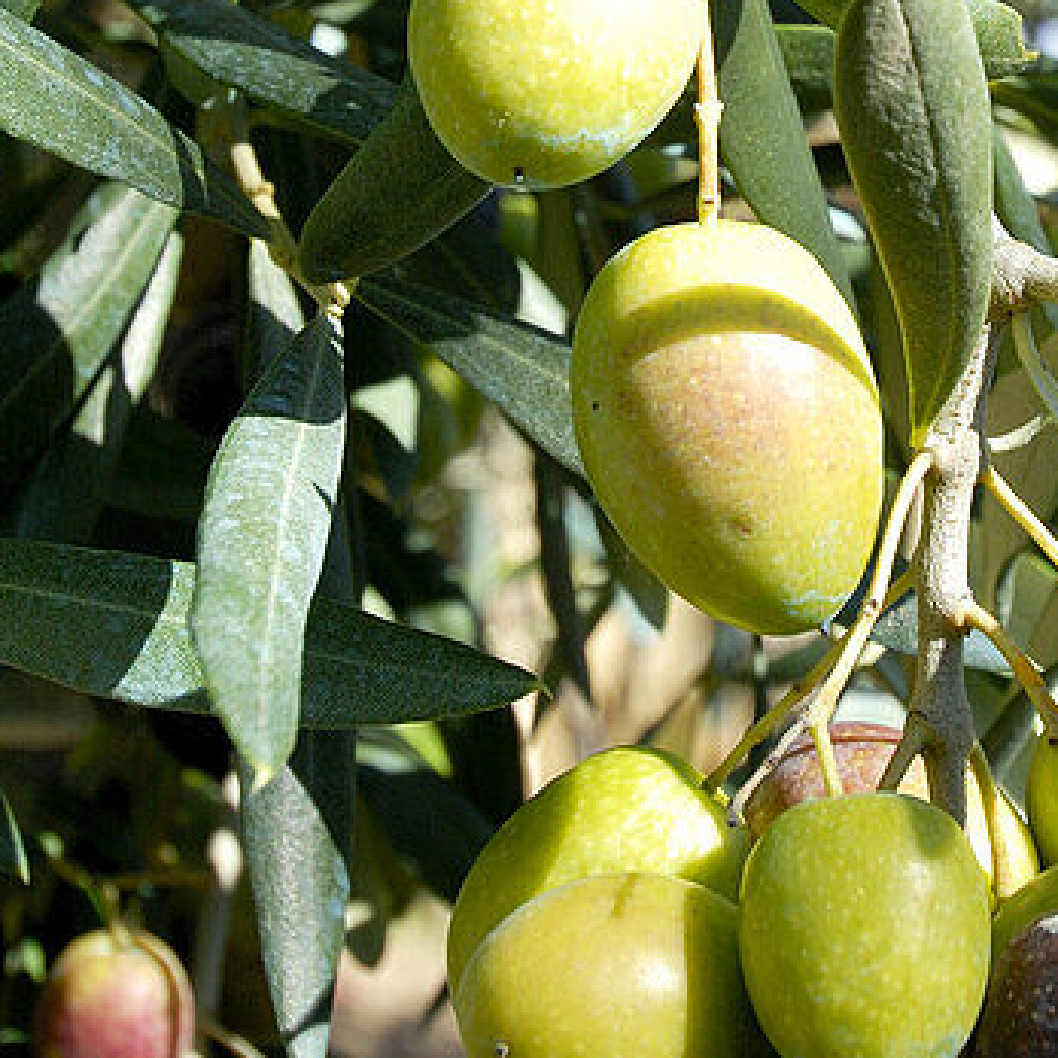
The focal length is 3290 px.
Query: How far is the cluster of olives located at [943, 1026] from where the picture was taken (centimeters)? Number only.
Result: 18.3
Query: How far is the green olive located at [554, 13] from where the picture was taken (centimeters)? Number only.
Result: 18.3
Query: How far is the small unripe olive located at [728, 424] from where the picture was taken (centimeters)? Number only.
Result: 18.5
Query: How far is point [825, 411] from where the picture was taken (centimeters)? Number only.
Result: 18.8
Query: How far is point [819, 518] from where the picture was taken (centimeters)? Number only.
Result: 18.7
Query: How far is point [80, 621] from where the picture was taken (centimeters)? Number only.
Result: 20.4
